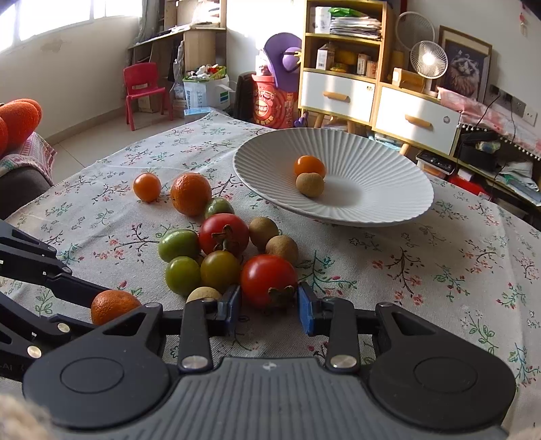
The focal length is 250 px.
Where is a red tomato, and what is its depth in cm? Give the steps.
Location: (267, 277)
Edges: (240, 281), (297, 281)
Apparent span = 297 - 240 = 57 px
True span ≈ 3.5 cm
Depth = focal length × true span / apparent span = 250 × 3.5 / 57 = 15.4 cm
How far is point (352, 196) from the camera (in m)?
0.256
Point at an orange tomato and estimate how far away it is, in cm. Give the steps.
Location: (307, 164)
Edges: (294, 165), (325, 166)
Apparent span = √((325 - 294)² + (166 - 165)²) = 31 px
True span ≈ 3.3 cm
Depth = focal length × true span / apparent span = 250 × 3.3 / 31 = 26.6 cm
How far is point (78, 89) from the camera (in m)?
1.472
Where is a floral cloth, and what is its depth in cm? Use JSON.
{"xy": [463, 266], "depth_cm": 18.4}
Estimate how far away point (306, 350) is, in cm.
13.5
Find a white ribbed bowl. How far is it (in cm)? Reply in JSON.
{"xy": [372, 187], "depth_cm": 26.2}
